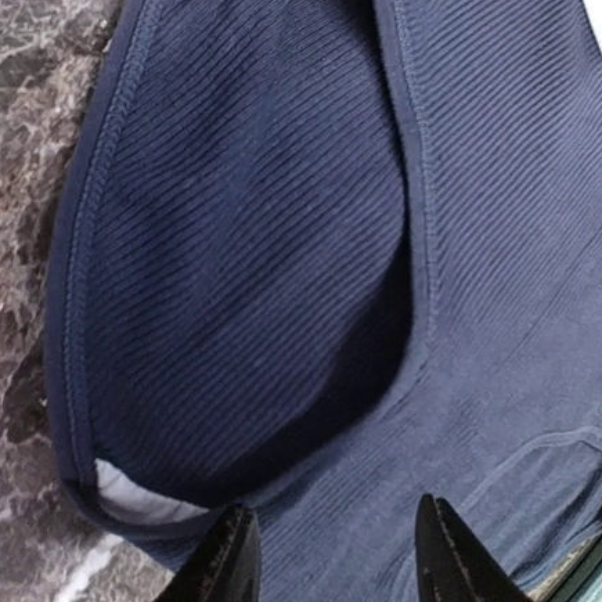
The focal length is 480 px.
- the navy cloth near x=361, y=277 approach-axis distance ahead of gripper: 4 cm
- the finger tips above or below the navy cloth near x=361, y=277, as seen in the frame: below
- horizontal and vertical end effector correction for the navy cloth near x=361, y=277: 1 cm to the right and 4 cm up
